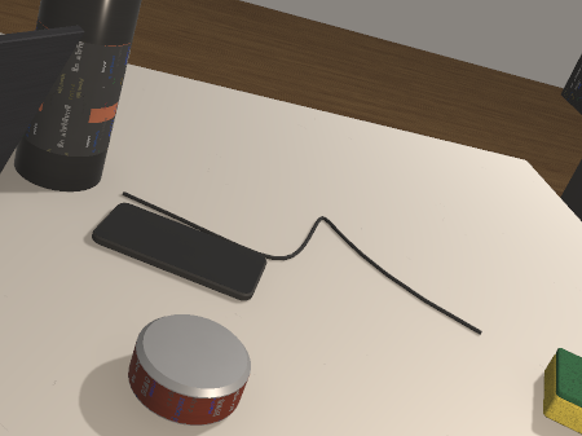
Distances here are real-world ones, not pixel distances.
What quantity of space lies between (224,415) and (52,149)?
0.319 metres

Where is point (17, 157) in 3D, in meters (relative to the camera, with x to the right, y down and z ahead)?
(-0.269, -0.060, 0.726)

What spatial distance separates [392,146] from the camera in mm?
1113

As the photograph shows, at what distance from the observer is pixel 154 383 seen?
1.668 feet

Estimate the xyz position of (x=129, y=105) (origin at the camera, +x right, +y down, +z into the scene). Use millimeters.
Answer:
(-206, -144, 946)

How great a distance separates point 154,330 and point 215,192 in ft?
0.989

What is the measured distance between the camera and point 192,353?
53.4 centimetres

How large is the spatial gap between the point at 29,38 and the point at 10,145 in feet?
0.486

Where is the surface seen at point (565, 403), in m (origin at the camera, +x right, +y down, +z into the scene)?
(0.233, 0.157, 0.652)

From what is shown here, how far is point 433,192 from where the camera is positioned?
1.015 metres

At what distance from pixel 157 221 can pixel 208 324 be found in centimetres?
18.0

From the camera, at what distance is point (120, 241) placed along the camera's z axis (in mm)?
671

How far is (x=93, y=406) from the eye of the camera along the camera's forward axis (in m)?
0.510

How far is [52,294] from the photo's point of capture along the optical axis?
0.593m

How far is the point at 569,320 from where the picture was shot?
82.9 centimetres

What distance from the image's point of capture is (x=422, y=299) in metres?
0.763
